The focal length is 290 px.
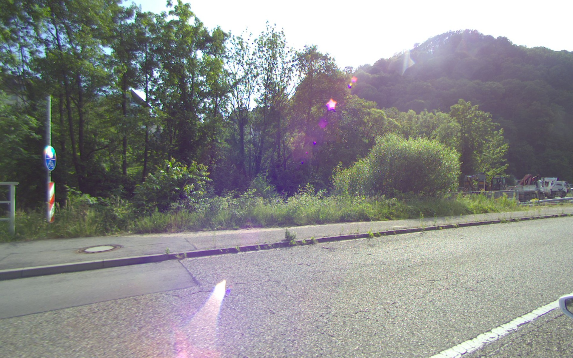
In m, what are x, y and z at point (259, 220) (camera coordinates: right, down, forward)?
(-0.88, 1.11, 8.75)

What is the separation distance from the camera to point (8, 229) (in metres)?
7.12

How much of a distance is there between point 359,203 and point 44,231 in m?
9.71

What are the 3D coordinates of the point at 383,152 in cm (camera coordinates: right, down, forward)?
(514, -153, 1602)

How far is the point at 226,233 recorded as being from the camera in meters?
7.14

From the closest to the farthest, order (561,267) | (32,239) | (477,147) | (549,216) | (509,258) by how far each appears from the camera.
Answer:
(561,267) → (509,258) → (32,239) → (549,216) → (477,147)

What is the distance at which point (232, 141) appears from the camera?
24.4m

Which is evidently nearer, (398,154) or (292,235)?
(292,235)

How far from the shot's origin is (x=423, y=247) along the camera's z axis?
6584mm

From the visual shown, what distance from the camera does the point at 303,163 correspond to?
827 inches

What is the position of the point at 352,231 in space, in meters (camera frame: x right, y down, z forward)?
(1.67, 1.27, 7.73)

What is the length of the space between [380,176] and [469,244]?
9.04m

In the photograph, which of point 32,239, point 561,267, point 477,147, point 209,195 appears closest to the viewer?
point 561,267

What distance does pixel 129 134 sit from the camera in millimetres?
12171

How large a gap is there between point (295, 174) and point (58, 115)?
15.6 meters

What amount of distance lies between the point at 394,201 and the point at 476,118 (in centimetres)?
4568

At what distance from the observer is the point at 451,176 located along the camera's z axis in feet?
50.1

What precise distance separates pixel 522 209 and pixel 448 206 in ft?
16.5

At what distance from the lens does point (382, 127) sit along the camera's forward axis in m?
32.9

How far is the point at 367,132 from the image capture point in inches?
1156

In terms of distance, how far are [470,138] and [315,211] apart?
44.6 meters

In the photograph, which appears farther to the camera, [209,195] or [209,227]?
[209,195]

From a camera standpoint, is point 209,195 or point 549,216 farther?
point 549,216
